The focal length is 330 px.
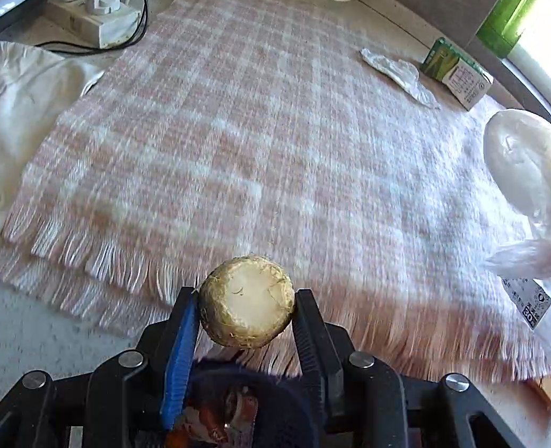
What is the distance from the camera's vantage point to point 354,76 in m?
0.35

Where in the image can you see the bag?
[529, 178]

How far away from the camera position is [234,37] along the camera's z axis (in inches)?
12.38

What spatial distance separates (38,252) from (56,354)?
0.197ft

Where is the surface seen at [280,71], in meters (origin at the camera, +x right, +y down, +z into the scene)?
(0.007, -0.152, 0.304)

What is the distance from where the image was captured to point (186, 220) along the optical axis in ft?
0.63

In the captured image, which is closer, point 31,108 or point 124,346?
point 124,346

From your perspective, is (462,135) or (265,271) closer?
(265,271)

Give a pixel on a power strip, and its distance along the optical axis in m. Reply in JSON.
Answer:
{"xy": [103, 28], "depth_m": 0.241}

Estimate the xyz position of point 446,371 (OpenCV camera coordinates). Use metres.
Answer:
(0.134, 0.112, 0.209)

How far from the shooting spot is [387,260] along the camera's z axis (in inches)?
8.95

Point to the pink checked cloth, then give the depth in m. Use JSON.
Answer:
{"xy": [269, 130], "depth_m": 0.255}

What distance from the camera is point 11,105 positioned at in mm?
191

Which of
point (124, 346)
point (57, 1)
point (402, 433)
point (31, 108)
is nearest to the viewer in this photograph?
point (402, 433)

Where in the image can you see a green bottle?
[513,8]

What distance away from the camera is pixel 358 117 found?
0.31 metres

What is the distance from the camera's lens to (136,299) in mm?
167

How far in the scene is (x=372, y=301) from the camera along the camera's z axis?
0.691 feet

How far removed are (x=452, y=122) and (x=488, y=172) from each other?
90mm

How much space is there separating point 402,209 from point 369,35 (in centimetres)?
33.4
